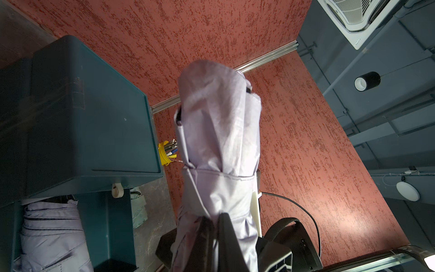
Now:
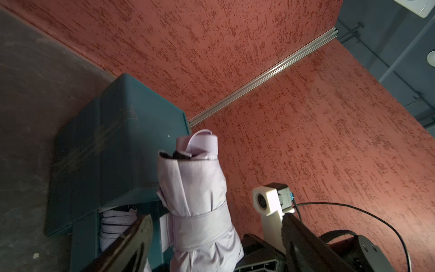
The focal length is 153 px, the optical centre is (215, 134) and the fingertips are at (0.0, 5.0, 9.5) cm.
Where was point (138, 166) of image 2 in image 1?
[83, 150]
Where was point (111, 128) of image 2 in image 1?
[46, 100]
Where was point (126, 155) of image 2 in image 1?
[66, 136]
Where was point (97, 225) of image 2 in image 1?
[16, 221]
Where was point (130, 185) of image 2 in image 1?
[70, 171]
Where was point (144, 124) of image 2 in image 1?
[94, 101]
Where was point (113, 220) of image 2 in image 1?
[43, 214]
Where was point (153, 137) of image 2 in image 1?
[104, 119]
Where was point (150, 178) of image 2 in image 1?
[99, 164]
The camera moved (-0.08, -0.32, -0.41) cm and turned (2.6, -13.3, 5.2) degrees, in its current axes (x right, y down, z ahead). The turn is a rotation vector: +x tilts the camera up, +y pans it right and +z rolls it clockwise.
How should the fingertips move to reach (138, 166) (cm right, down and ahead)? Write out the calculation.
In image 1: (83, 150)
Lens distortion: small
Without the rotation = (83, 150) rotated by (-2.6, 13.3, -5.2) degrees = (137, 163)
Disparity in y = 163 - 166 = -3 px, too small to triangulate
Estimated depth: about 21.6 cm
Right of the camera: about -10.9 cm
Down from the camera: about 4.2 cm
Offset = (right, down, depth) - fingertips = (-10.9, 4.2, 21.6) - (0.0, 5.0, 9.5) = (-10.9, -0.8, 12.1) cm
If I closed now, would that point be between the fingertips? no
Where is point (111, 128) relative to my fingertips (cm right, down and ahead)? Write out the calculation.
In image 1: (46, 100)
Lens distortion: small
Without the rotation = (46, 100) rotated by (-2.6, 13.3, -5.2) degrees = (109, 124)
Disparity in y = 124 - 128 = -4 px, too small to triangulate
Estimated depth: about 24.4 cm
Right of the camera = (x - centre x) * depth / focal length = (111 - 215) * 24.4 / 153 = -16.6 cm
Down from the camera = (y - centre y) * depth / focal length = (128 - 134) * 24.4 / 153 = -1.0 cm
Offset = (right, down, depth) - fingertips = (-16.6, -1.0, 24.4) - (0.0, 5.0, 9.5) = (-16.6, -6.0, 14.9) cm
If I closed now, would that point be between the fingertips? no
